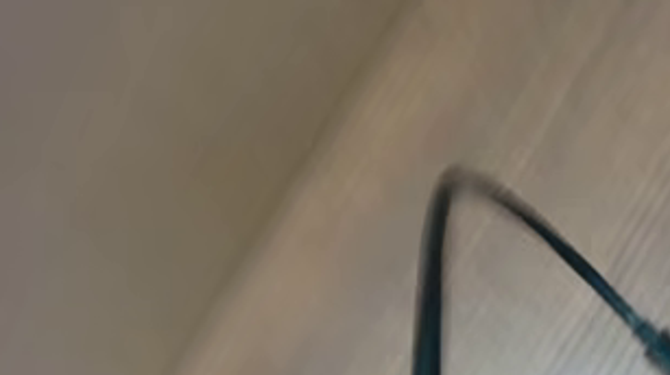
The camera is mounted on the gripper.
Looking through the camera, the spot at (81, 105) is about 45.6 centimetres away.
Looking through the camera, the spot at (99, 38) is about 44.7 centimetres away.
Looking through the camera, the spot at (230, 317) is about 56.7 centimetres away.
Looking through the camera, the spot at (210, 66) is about 50.8 centimetres away.
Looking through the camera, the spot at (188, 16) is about 48.2 centimetres away.
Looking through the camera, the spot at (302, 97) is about 57.3 centimetres away.
